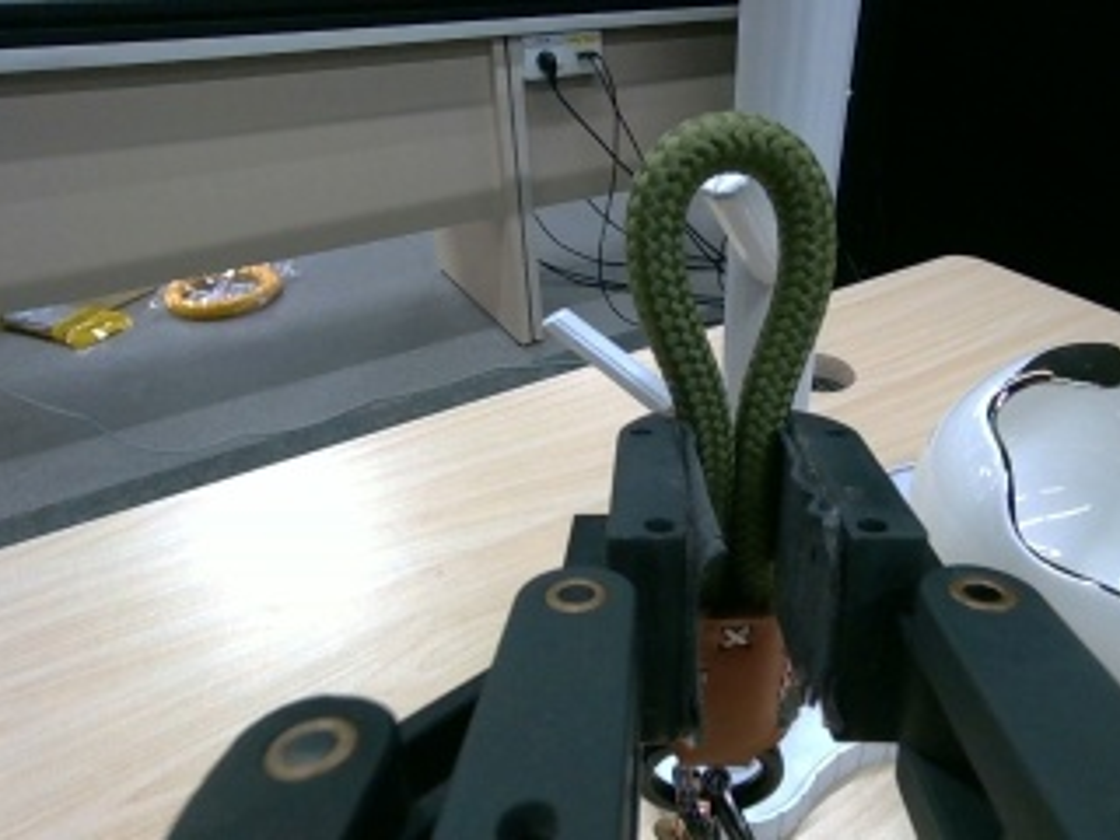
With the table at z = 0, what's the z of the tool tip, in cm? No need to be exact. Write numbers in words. eighteen centimetres
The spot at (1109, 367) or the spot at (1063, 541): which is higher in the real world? the spot at (1109, 367)
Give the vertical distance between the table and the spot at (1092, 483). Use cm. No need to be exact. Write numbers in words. six centimetres
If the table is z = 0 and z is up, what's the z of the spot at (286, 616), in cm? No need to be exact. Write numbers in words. zero centimetres
